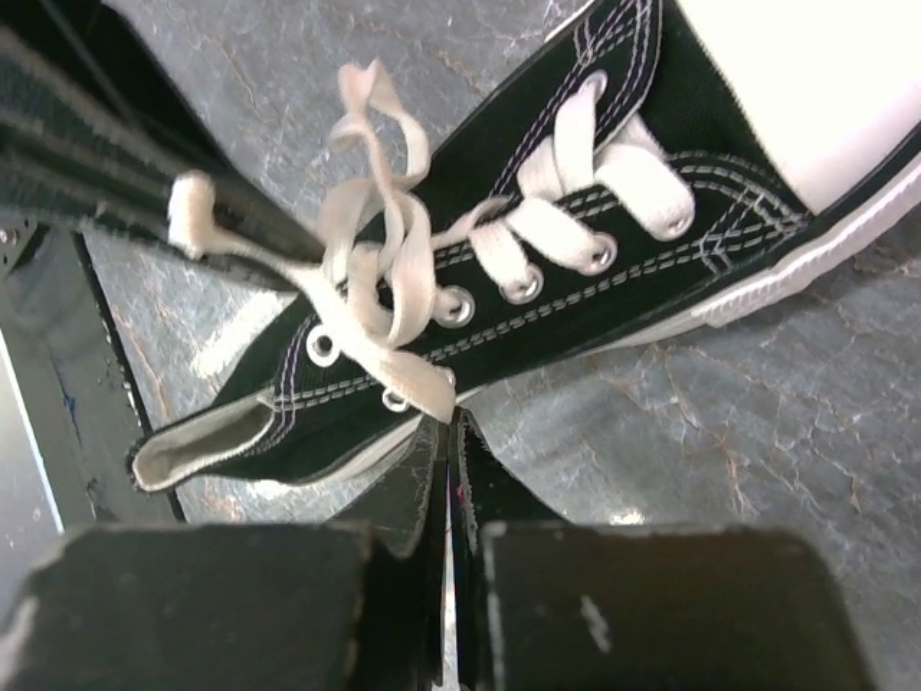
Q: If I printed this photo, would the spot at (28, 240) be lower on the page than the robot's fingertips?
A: No.
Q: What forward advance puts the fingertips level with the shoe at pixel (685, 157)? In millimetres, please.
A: Measured along the approach axis, the fingertips are short of the shoe at pixel (685, 157) by 18 mm.
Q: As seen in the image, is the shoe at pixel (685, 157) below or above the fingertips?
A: The shoe at pixel (685, 157) appears above the fingertips in the image.
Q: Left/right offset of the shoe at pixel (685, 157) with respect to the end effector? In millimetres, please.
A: The arm's lateral step to align the jaws with the shoe at pixel (685, 157) is 47 mm right.
